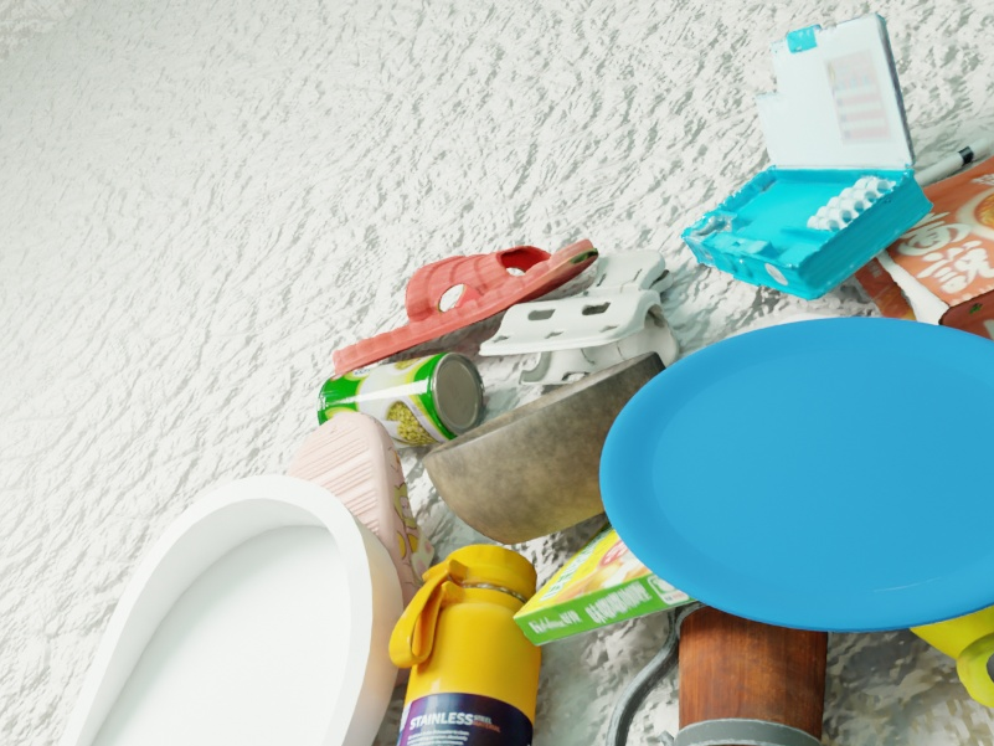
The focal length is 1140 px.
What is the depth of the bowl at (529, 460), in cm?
71.3
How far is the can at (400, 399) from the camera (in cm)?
88.3
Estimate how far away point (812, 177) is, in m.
0.703
